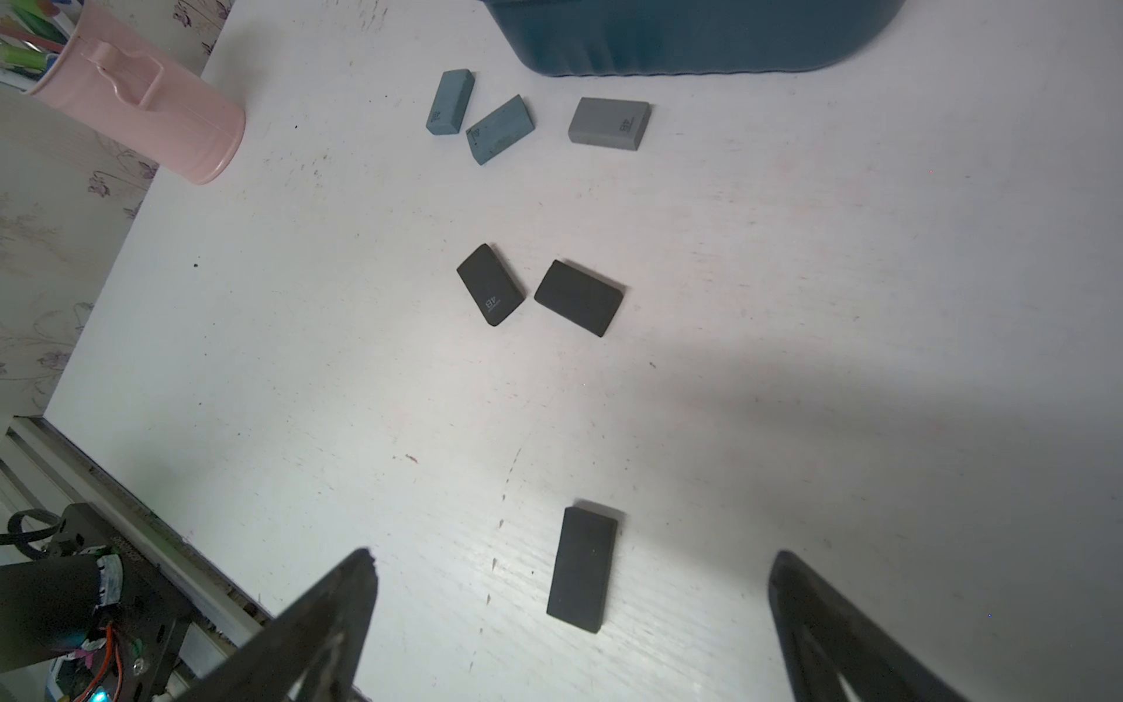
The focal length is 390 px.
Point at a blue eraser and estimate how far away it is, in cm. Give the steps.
Pixel: (454, 91)
Edges: (440, 135), (461, 69)
Apparent span = √((461 − 440)² + (135 − 69)²) = 69 px
True span ≈ 4.9 cm
Distance = focal length × true span ÷ apparent span = 390 × 4.9 ÷ 69 = 27.7 cm
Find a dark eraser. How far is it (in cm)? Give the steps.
Pixel: (579, 588)
Edges: (554, 564), (609, 574)
Apparent span = √((609 − 554)² + (574 − 564)²) = 56 px
True span ≈ 2.6 cm
Distance = focal length × true span ÷ apparent span = 390 × 2.6 ÷ 56 = 18.1 cm
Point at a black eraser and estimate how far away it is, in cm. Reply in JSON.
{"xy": [497, 296], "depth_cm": 23.2}
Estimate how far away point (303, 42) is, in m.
0.404
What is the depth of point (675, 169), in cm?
21.9
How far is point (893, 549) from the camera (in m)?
0.151
